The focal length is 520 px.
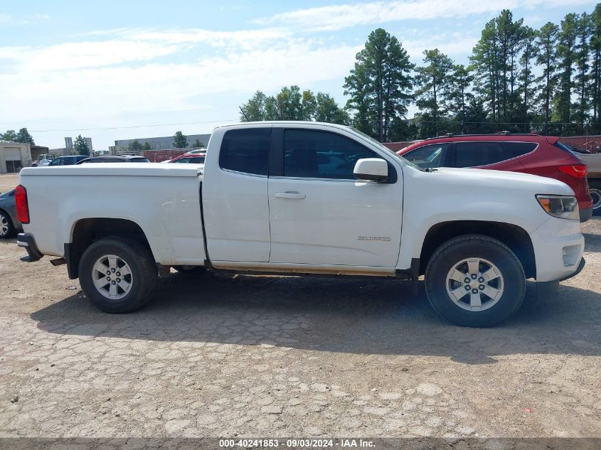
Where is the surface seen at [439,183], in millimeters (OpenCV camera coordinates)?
(1313, -389, 4945)

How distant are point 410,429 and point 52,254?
4449 millimetres

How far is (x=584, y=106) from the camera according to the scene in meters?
60.9

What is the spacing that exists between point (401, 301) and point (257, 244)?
70.2 inches

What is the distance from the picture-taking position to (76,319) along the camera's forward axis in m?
5.62

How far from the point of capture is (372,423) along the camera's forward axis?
130 inches

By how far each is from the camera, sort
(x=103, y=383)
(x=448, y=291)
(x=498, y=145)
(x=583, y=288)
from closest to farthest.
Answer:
(x=103, y=383) < (x=448, y=291) < (x=583, y=288) < (x=498, y=145)

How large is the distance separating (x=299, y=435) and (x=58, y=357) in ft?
8.23

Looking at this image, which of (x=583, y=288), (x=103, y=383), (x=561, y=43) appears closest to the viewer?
(x=103, y=383)

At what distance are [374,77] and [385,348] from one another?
66.1 metres

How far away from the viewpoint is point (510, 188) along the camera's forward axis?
4.84m

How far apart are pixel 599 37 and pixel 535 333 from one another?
6569cm

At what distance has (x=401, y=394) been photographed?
12.1 feet

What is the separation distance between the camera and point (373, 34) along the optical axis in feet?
217

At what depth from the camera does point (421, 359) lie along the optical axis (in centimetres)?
429

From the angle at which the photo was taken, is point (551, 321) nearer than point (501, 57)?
Yes

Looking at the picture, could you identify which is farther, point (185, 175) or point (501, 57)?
point (501, 57)

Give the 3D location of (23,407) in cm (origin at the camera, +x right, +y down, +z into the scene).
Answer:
(-195, 128, 368)

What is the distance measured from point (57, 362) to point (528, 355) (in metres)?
3.92

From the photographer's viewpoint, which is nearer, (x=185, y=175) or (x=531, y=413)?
(x=531, y=413)

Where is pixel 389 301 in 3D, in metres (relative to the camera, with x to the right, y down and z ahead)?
(1.00, 0.86, 5.90)

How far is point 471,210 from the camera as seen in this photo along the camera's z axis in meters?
4.79

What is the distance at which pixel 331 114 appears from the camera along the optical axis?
73.5 m
